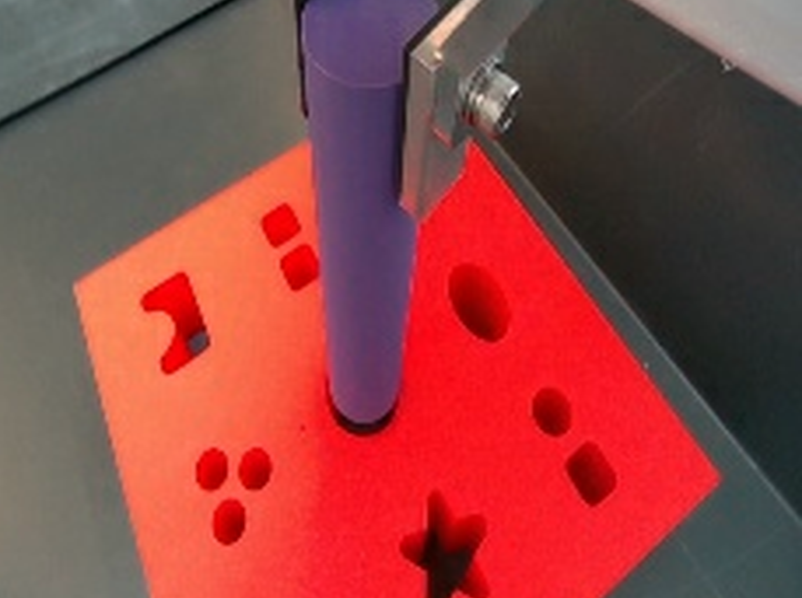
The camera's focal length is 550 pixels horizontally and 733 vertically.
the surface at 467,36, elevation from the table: 21.9 cm
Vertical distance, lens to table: 29.4 cm
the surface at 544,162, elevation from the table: 1.7 cm
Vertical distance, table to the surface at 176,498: 5.1 cm
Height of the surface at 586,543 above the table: 4.9 cm
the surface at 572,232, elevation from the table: 0.0 cm
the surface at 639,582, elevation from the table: 0.0 cm
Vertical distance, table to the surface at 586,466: 3.6 cm
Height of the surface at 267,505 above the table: 5.0 cm
